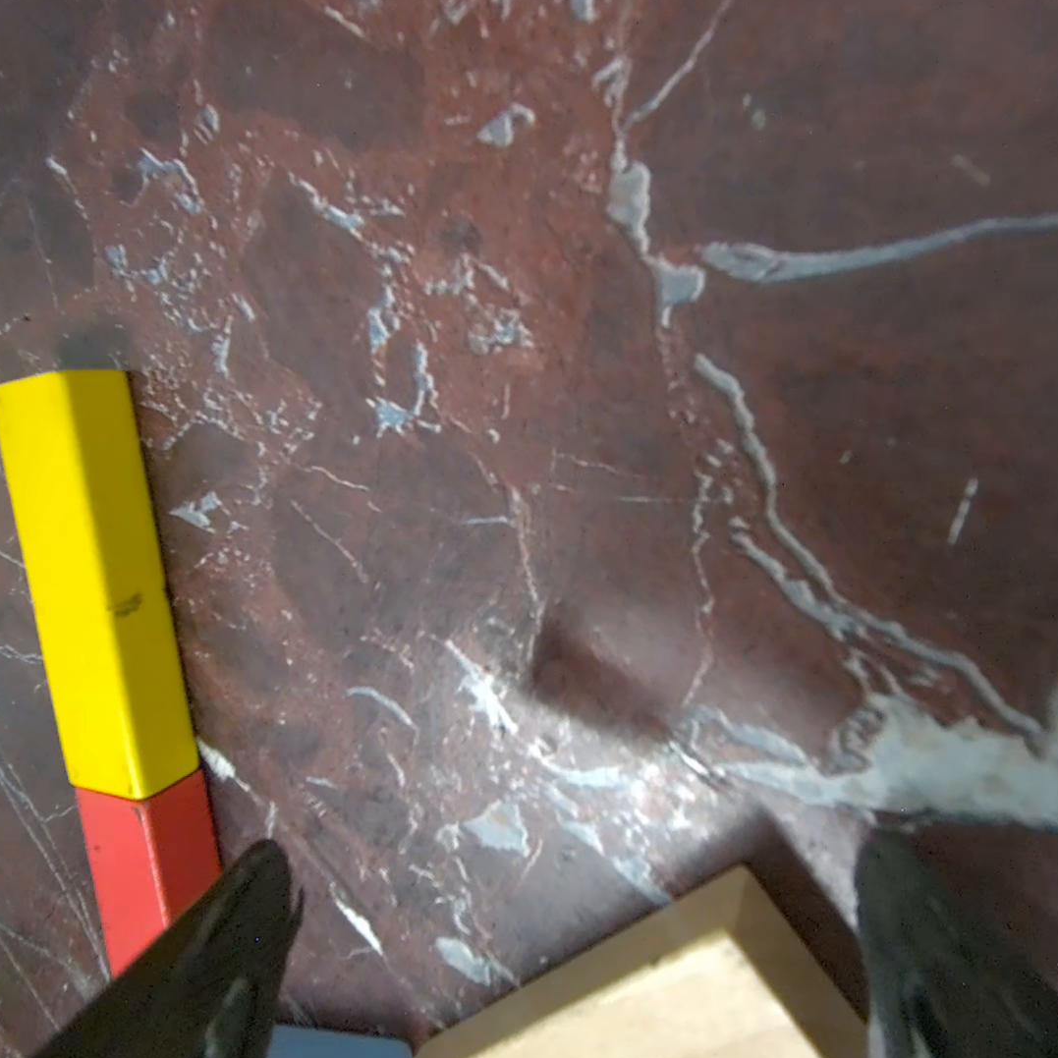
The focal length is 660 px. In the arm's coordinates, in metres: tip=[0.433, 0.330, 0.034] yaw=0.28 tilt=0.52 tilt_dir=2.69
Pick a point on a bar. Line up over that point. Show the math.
Bar: at (664, 999)
Going straight down, the gripper lands at: (620, 797)
Offset right in the picture ≈ 0.012 m
Offset up in the picture ≈ -0.020 m
Picture right, in the arm's axes = (cos(yaw), sin(yaw)) = (cos(0.28), sin(0.28)) = (0.961, 0.276)
Picture up, in the arm's axes = (-sin(yaw), cos(yaw)) = (-0.276, 0.961)
Move = offset right · picture right + offset up · picture up = 0.012 · (0.961, 0.276) + (-0.020) · (-0.276, 0.961) = (0.017, -0.016) m
New position = tip + move = (0.433, 0.330) + (0.017, -0.016) = (0.450, 0.314) m
Distance to move = √(0.017² + (-0.016)²) = 0.023 m
Lined up before moving (within 0.02 m)? 0.023 ≥ 0.02, so no
